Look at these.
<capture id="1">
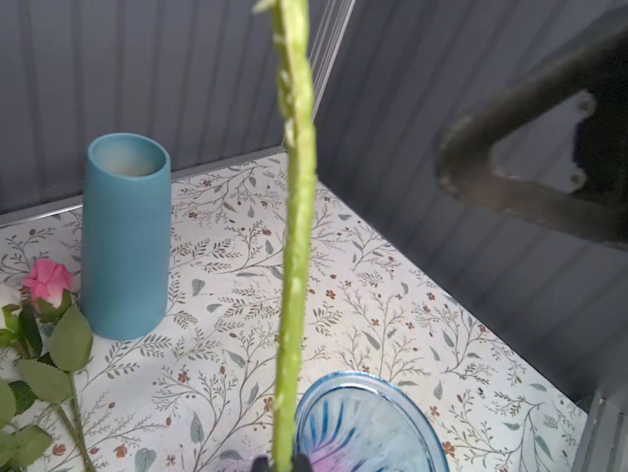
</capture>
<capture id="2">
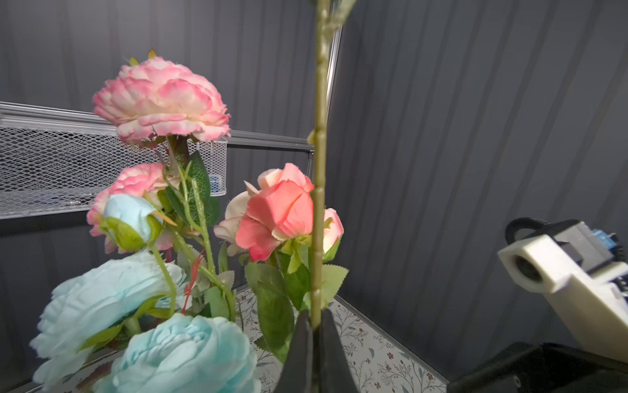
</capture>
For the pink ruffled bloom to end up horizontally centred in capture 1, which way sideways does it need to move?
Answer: Right.
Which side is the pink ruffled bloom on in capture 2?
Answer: Left.
